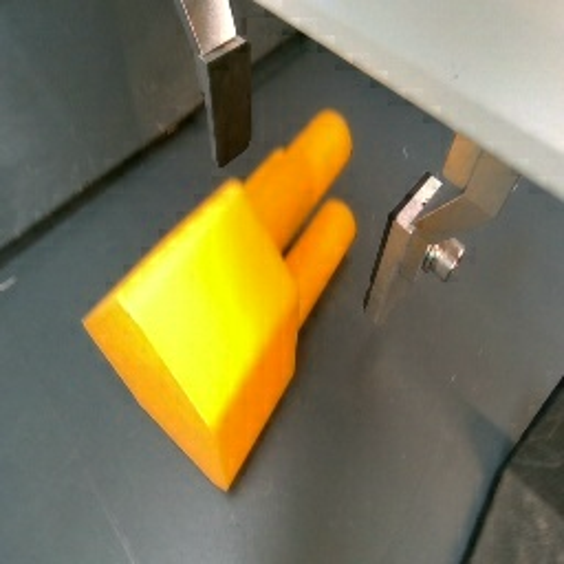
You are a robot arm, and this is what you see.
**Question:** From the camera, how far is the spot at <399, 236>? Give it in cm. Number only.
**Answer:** 10.2

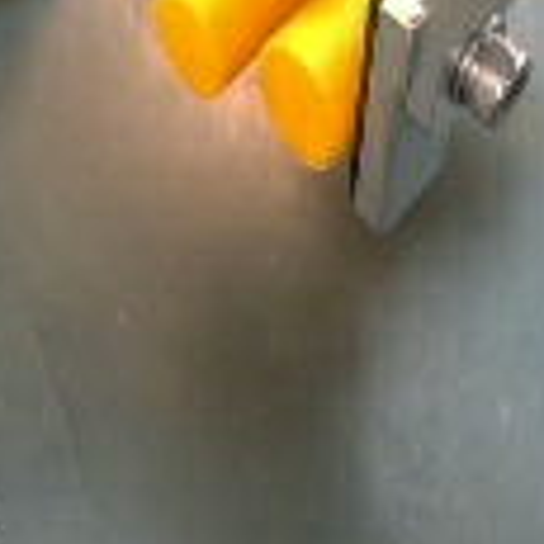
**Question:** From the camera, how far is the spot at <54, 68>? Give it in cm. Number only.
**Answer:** 20.3

